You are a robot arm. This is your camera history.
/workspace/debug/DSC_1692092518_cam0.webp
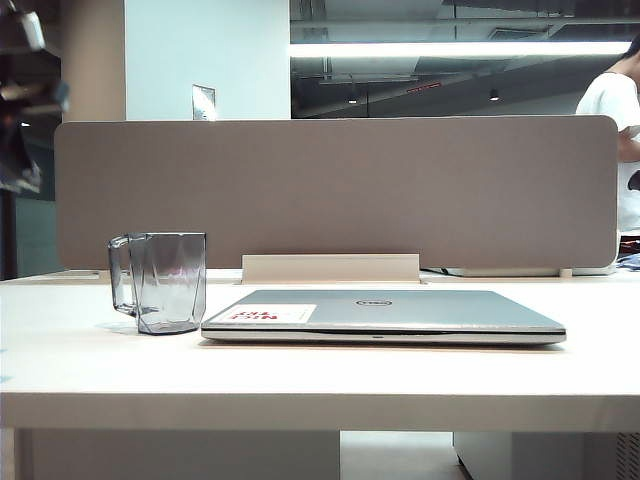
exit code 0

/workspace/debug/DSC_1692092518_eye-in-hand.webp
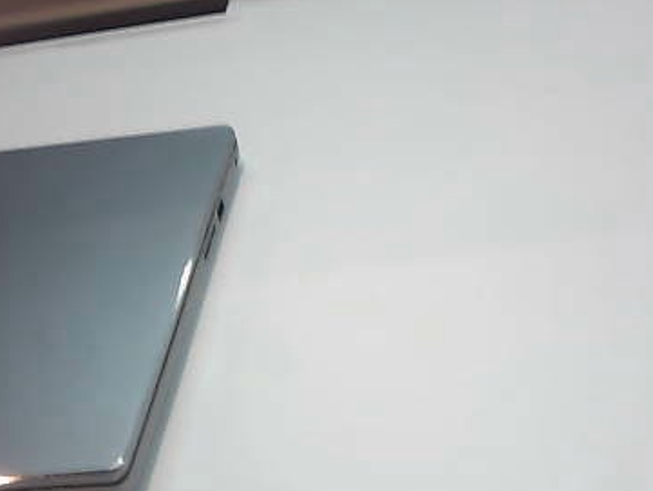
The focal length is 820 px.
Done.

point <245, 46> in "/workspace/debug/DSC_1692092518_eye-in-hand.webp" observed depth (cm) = 57.1
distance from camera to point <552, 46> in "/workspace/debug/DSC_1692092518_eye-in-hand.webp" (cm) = 48.8
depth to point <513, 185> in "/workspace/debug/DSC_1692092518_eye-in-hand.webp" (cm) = 37.6
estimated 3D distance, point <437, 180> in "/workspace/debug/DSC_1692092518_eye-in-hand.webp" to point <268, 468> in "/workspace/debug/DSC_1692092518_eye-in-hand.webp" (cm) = 17.9
